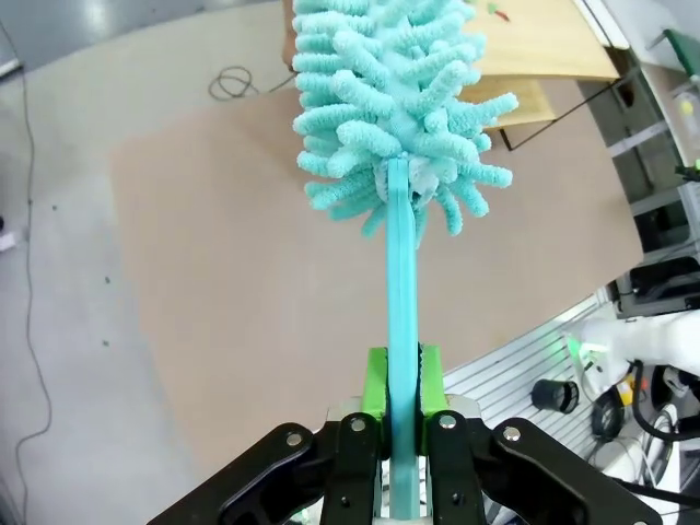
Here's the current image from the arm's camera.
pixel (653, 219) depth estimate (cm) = 203
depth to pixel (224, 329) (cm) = 61
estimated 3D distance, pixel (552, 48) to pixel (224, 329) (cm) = 65
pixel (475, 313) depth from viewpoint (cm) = 73
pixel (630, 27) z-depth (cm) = 133
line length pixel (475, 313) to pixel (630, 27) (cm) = 180
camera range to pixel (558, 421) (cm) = 92
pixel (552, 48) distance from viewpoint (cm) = 45
